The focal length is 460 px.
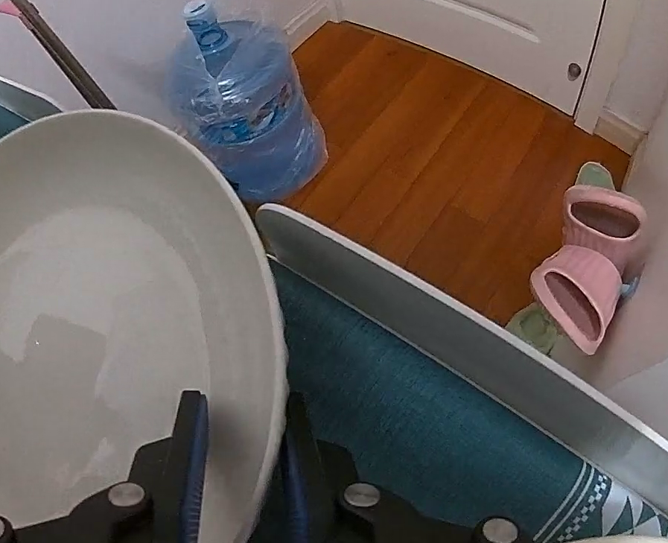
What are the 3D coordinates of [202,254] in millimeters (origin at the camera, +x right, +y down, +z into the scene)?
(-41, -5, 139)

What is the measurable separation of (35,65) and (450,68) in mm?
1059

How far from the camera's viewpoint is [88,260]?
5.92 inches

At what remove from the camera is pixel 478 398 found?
0.130m

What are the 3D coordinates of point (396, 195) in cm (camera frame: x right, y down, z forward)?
(15.0, -17.6, 106.4)

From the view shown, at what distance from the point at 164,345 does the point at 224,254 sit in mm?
37

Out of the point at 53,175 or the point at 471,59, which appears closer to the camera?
the point at 53,175

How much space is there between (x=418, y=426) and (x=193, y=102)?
777 millimetres

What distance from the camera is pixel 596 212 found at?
0.450m

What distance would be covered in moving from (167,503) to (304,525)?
0.025 metres

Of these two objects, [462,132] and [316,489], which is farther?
[462,132]

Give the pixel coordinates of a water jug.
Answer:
(237, 103)

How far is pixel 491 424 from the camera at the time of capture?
0.411ft

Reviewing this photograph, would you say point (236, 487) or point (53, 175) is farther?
point (53, 175)

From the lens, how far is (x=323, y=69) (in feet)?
4.150

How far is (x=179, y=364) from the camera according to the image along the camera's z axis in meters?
0.137

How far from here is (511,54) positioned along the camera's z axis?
1027mm

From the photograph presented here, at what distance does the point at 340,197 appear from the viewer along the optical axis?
1.078 meters
